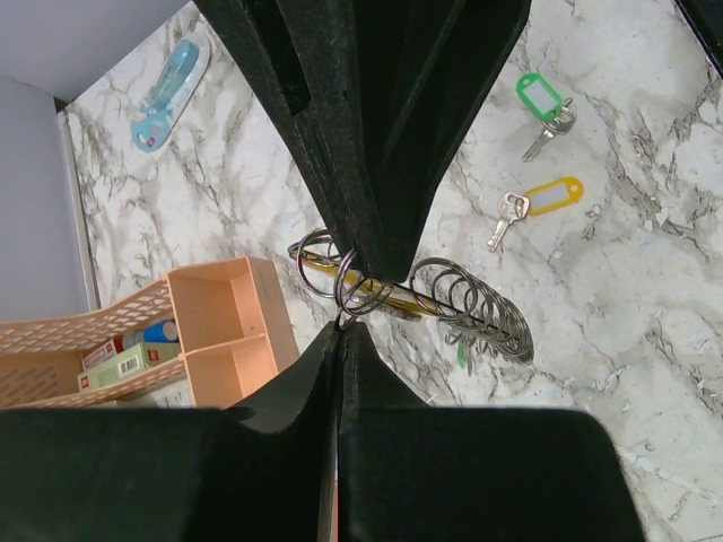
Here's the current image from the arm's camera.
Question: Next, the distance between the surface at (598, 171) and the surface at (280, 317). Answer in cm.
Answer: 31.8 centimetres.

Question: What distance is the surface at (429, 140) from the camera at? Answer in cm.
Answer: 11.6 centimetres.

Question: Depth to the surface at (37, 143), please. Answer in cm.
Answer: 65.2 centimetres.

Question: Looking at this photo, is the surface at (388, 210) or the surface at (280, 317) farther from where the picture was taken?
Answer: The surface at (280, 317).

